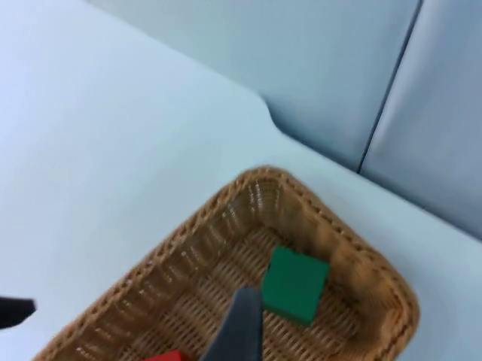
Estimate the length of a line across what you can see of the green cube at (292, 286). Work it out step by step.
Actual size ≈ 4.8 cm
Edge pixels: (264, 276), (320, 296)
Apparent size = sqrt((320 - 264)^2 + (296 - 276)^2) = 59 px
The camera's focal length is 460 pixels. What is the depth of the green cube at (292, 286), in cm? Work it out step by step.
Distance = focal length * actual size / apparent size = 460 * 4.8 / 59 = 37.4 cm
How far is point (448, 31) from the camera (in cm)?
30.4
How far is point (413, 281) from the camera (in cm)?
43.0
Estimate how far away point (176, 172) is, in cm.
49.3
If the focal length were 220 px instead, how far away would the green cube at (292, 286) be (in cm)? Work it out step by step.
Distance = focal length * actual size / apparent size = 220 * 4.8 / 59 = 17.9 cm
